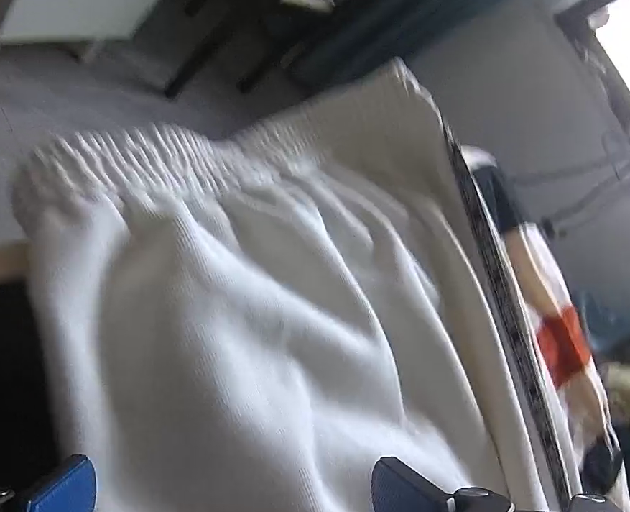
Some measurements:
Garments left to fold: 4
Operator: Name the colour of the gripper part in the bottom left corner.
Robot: The gripper part there is blue.
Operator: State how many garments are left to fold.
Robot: 4 garments
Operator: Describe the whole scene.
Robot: A white garment with a gathered, elastic-looking edge fills most of the view, with a patterned dark strip running along its right side. Behind it are a grey floor, a pale wall and some blurry furniture, with a bright area in the top right corner. Parts of a gripper show along the bottom edge.
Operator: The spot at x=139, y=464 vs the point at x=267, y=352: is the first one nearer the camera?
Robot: yep
